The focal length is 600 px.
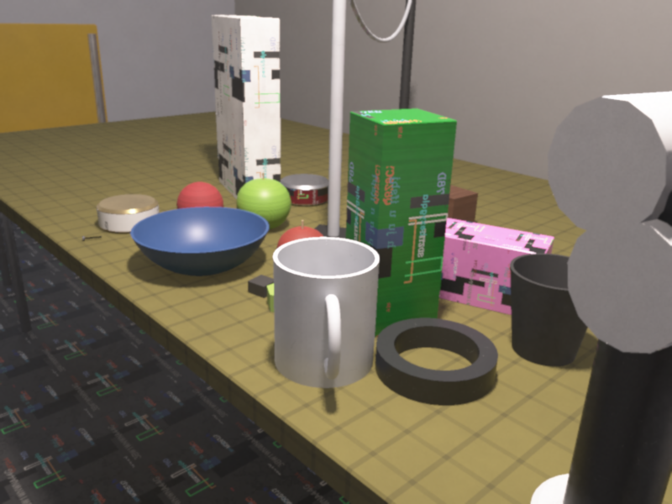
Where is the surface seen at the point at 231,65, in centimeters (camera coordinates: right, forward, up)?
(-16.2, 92.8, 28.9)

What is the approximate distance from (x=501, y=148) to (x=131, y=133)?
89.8cm

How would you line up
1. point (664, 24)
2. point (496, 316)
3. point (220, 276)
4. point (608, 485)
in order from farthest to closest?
point (664, 24) → point (220, 276) → point (496, 316) → point (608, 485)

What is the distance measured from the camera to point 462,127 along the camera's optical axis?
4.278 feet

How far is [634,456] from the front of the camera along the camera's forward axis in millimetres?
299

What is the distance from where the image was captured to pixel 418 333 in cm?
57.4

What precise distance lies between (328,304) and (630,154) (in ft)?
0.859

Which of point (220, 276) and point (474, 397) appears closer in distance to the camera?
point (474, 397)

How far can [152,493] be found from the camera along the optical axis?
121.4 centimetres

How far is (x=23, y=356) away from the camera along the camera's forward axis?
1.667 meters

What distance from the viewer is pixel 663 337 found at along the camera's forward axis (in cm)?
25.7

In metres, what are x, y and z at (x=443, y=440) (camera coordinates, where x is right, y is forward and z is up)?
(0.081, 0.457, -0.143)

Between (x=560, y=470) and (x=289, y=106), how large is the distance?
1.446m

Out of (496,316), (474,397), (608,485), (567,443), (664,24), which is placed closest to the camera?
(608,485)

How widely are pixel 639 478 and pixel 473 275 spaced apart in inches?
14.25

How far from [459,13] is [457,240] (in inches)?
30.49

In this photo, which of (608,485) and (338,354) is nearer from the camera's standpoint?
(608,485)

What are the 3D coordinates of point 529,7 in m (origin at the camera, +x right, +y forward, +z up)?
(0.364, 1.130, 0.459)

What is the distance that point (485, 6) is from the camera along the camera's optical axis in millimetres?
1195

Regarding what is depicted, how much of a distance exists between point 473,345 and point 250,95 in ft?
1.751

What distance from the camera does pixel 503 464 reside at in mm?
435

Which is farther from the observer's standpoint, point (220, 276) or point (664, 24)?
point (664, 24)

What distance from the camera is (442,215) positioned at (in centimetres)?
57.6
